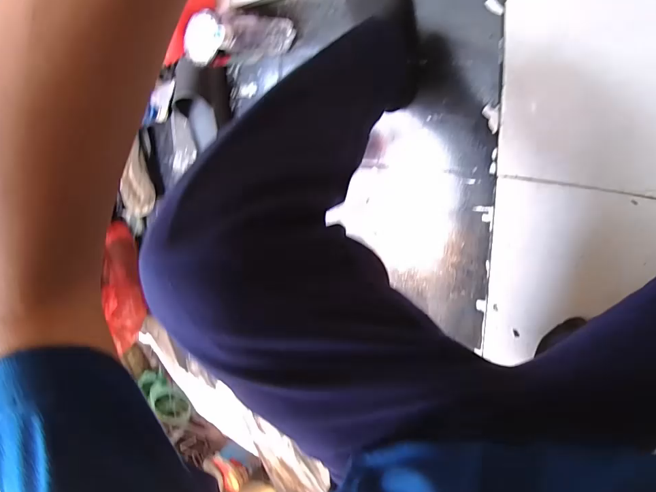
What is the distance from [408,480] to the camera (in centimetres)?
27.7

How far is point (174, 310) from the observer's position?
0.261 meters

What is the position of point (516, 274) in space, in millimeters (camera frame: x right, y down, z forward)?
(301, 46, 622)

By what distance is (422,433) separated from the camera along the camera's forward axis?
32.0 cm

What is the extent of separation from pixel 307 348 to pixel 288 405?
0.062 metres

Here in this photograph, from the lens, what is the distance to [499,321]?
2.166ft

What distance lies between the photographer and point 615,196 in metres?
0.487

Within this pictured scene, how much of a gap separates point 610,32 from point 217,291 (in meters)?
0.559

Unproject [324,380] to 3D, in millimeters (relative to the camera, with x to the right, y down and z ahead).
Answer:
(-6, 104, 317)

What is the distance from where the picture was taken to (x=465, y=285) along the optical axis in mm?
675

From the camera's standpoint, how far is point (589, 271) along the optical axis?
0.551 meters

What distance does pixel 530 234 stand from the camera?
581 millimetres

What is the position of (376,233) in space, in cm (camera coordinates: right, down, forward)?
(8.6, -2.3, 74.4)

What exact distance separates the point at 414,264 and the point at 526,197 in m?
0.236

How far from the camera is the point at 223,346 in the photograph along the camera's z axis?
268 millimetres

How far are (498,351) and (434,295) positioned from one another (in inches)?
6.09
